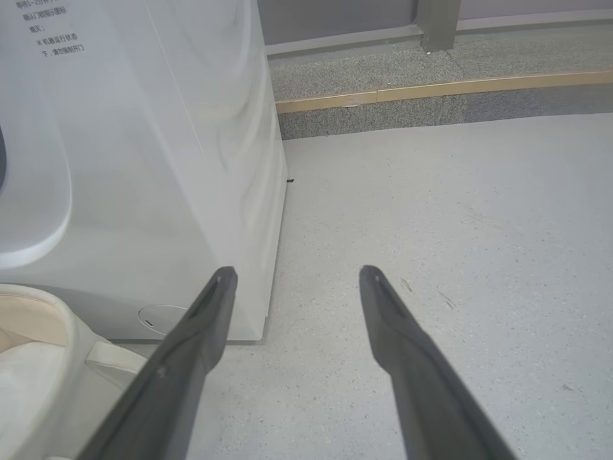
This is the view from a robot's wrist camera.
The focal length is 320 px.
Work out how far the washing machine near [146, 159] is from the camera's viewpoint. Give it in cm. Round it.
24 centimetres.

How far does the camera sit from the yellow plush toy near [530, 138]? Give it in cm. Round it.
Not in this picture.

